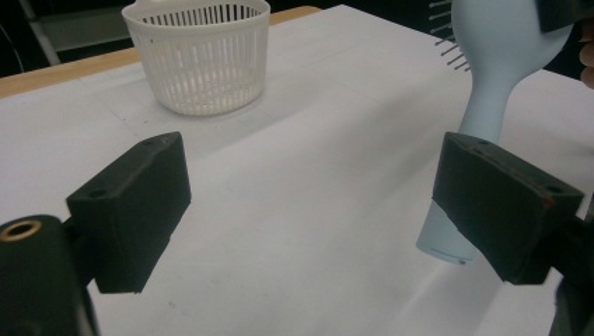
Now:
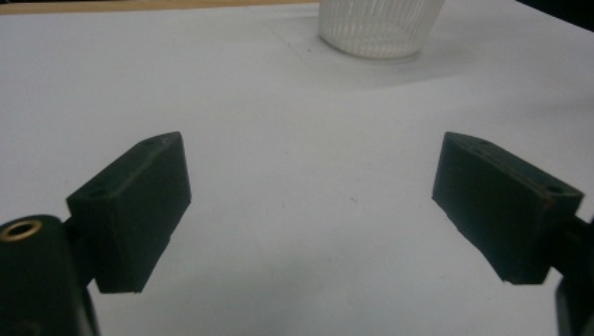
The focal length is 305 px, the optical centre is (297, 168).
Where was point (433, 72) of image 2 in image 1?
[275, 114]
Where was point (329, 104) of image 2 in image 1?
hidden
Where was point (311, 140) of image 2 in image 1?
hidden
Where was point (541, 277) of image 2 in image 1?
on the gripper
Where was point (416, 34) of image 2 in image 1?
[249, 83]
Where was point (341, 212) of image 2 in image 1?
[159, 326]
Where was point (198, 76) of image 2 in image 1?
[4, 193]
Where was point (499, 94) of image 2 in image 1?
[336, 124]
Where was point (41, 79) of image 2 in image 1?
out of view
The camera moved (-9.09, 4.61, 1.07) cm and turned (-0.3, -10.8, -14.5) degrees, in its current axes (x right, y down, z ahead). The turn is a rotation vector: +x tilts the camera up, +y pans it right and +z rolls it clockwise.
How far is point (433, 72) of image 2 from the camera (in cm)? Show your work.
Match in image 1: (275, 114)
Lens distortion: small
With the camera's turn undone = (275, 114) rotated by (0.3, 10.8, 14.5) degrees = (347, 115)
Shift in x = 347 - 433 = -86 px
Pixels from centre = 347 - 297 = 50 px
Depth = (focal length * move right - pixels from centre * move ahead) / shift = (305 * (-9.09) - 50 * 1.07) / (-86) = (-2772.45 - 53.5) / (-86) = -2825.95 / (-86) = 32.9 cm
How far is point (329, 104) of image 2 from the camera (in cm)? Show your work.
Match in image 1: hidden, so can't triangulate
Depth by eye: about 25.6 cm
